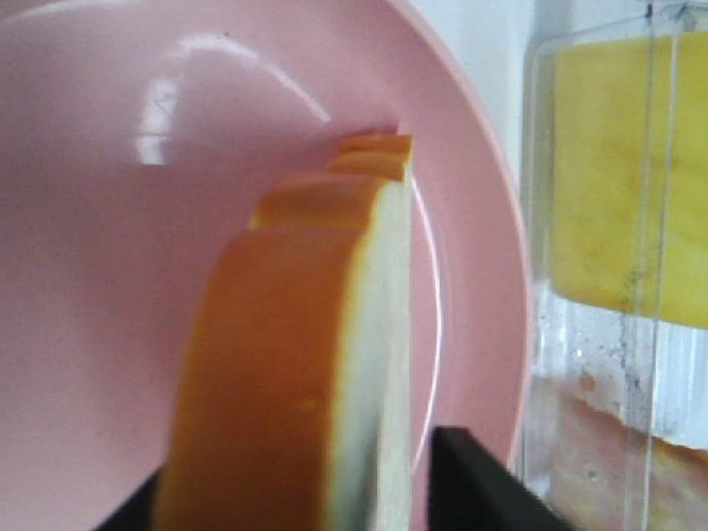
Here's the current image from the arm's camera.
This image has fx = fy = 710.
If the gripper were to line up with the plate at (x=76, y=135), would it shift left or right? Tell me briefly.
Should be left.

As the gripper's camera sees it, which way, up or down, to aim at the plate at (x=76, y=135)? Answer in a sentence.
Shift up.

